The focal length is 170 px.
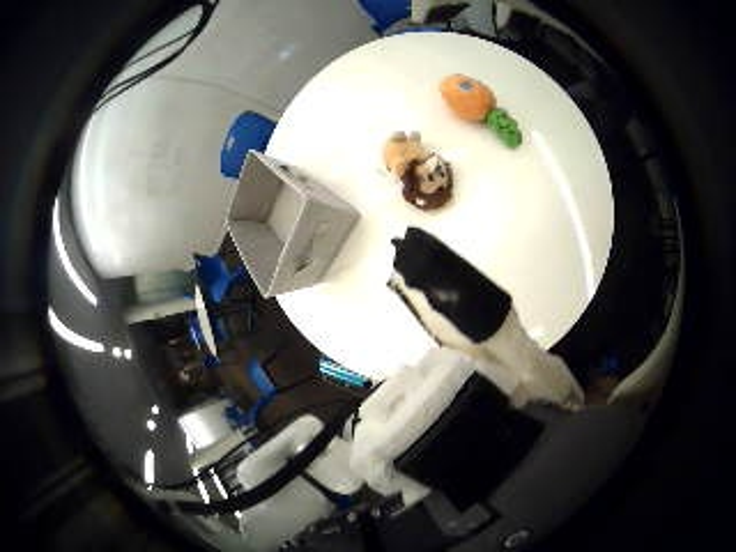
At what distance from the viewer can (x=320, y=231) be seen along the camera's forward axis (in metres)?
0.314

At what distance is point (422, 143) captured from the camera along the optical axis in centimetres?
28.8

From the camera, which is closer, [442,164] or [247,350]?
[442,164]

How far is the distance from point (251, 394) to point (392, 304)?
4.782 metres

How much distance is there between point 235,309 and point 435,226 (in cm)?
322.5

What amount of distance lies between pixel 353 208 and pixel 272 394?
1.896 meters

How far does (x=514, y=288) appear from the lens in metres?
0.240

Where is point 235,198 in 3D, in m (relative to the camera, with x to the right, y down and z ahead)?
(-0.380, -0.214, 0.408)

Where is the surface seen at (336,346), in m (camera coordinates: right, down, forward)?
(-0.080, 0.205, 0.455)

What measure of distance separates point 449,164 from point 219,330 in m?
3.238

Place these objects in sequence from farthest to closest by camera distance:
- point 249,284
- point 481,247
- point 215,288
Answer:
1. point 249,284
2. point 215,288
3. point 481,247

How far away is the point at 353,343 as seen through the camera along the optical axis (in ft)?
1.394

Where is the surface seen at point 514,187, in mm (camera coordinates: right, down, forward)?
(254, -145, 218)

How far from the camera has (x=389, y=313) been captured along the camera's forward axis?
366mm

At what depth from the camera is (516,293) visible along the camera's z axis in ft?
0.780

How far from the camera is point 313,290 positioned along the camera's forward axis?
47.4 cm

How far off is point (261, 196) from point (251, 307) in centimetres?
230.4

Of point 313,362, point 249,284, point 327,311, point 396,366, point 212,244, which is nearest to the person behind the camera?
point 396,366

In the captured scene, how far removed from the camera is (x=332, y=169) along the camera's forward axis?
1.329 ft

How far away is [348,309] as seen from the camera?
42.1 cm

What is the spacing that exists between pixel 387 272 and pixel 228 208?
297.2cm

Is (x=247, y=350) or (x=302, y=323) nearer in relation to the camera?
(x=302, y=323)

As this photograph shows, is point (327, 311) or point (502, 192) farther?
point (327, 311)
